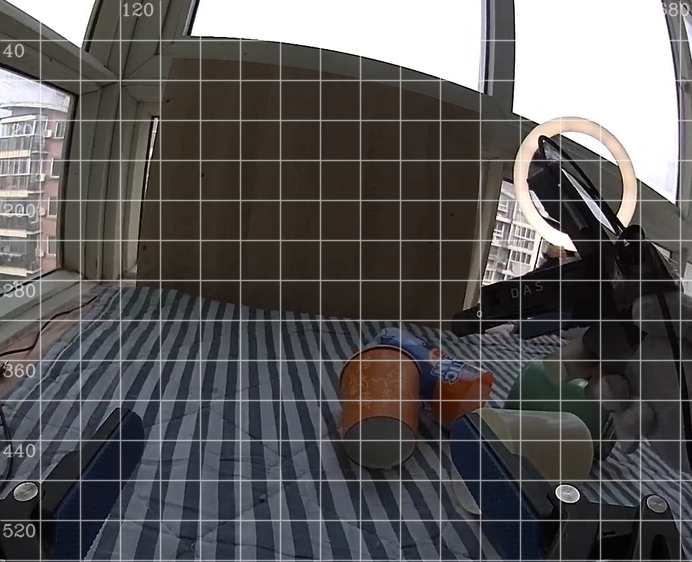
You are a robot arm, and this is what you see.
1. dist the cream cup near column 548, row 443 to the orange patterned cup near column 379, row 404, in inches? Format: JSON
{"result_in": 4.9}
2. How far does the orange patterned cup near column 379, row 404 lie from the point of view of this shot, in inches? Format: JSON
{"result_in": 9.7}
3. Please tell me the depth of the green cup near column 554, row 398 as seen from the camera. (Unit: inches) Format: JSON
{"result_in": 11.8}
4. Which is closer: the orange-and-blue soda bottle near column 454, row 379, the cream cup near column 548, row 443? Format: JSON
{"result": "cream cup"}
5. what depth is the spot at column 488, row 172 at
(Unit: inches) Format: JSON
{"result_in": 27.3}
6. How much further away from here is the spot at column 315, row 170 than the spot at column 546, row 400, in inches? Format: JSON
{"result_in": 10.3}
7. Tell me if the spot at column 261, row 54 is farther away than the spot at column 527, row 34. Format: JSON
{"result": false}
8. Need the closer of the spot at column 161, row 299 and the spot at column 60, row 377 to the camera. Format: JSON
{"result": "spot at column 60, row 377"}
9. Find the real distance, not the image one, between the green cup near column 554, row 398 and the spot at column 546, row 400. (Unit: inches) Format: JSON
{"result_in": 0.3}
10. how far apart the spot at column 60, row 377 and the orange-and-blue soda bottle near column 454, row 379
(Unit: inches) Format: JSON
{"result_in": 13.9}
